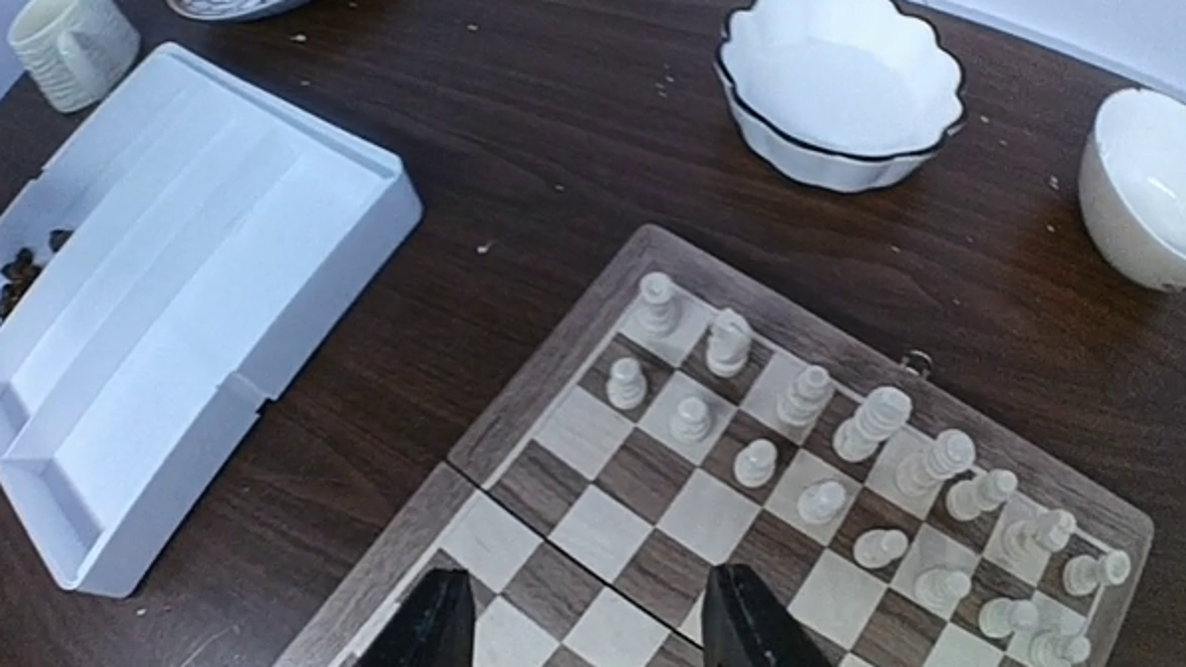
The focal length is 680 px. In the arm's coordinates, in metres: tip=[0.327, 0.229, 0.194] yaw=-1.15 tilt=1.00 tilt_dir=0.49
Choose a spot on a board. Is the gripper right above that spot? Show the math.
Board: pixel (636, 509)
Spot straight below the gripper: (634, 621)
Offset right in the image ≈ 0.002 m
Offset up in the image ≈ 0.044 m
Image right, in the arm's axes = (cos(yaw), sin(yaw)) = (cos(-1.15), sin(-1.15)) = (0.408, -0.913)
Image up, in the arm's axes = (-sin(yaw), cos(yaw)) = (0.913, 0.408)
Move = offset right × image right + offset up × image up = 0.002 × (0.408, -0.913) + 0.044 × (0.913, 0.408) = (0.041, 0.016) m
Goal = tip + move = (0.327, 0.229) + (0.041, 0.016) = (0.368, 0.245) m
Distance to move = √(0.041² + 0.016²) = 0.044 m
Lined up (within 0.02 m)? 0.044 ≥ 0.02, so no
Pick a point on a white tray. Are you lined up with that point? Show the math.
White tray: pixel (231, 221)
Spot straight below the gripper: (634, 621)
Offset right in the image ≈ -0.228 m
Offset up in the image ≈ 0.207 m
Image right, in the arm's axes = (cos(yaw), sin(yaw)) = (cos(-1.15), sin(-1.15)) = (0.408, -0.913)
Image up, in the arm's axes = (-sin(yaw), cos(yaw)) = (0.913, 0.408)
Move = offset right × image right + offset up × image up = -0.228 × (0.408, -0.913) + 0.207 × (0.913, 0.408) = (0.096, 0.293) m
Goal = tip + move = (0.327, 0.229) + (0.096, 0.293) = (0.423, 0.522) m
Distance to move = √(0.096² + 0.293²) = 0.308 m
Lined up (within 0.02 m)? 0.308 ≥ 0.02, so no
